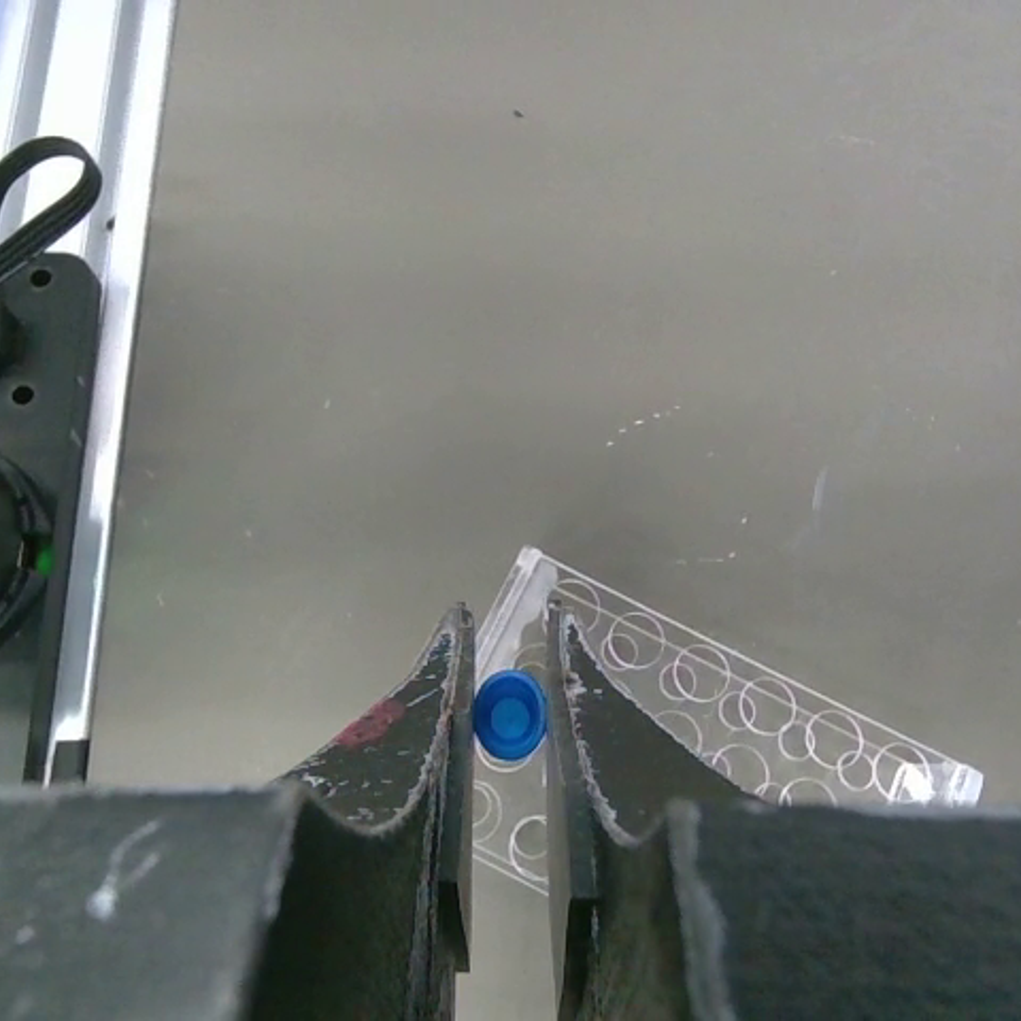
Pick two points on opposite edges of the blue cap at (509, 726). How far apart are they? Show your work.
True size ≈ 1.3 cm
Edge pixels: (509, 671), (509, 760)
Apparent size = 760 - 671 = 89 px
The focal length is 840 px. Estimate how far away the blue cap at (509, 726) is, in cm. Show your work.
Depth = focal length * true size / apparent size = 840 * 1.3 / 89 = 12.3 cm
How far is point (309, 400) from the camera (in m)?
0.264
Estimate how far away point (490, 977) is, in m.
0.221
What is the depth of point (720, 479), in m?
0.266
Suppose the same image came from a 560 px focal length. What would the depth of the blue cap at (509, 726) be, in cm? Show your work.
Depth = focal length * true size / apparent size = 560 * 1.3 / 89 = 8.2 cm
